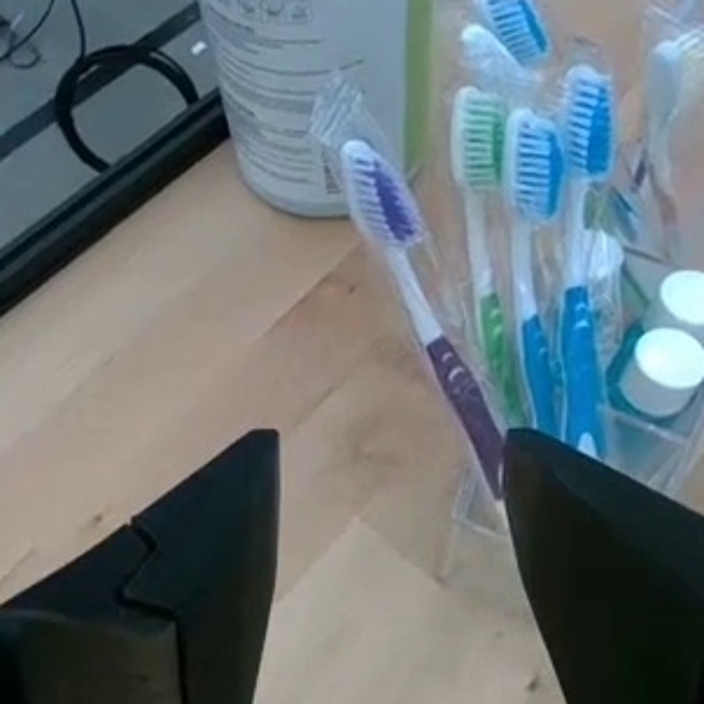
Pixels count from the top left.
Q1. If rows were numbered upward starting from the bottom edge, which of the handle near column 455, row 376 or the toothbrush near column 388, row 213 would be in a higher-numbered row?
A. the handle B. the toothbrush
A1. B

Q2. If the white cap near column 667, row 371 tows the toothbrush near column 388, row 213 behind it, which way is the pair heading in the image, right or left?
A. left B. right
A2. B

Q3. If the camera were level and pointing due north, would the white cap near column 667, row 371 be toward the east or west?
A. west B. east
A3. B

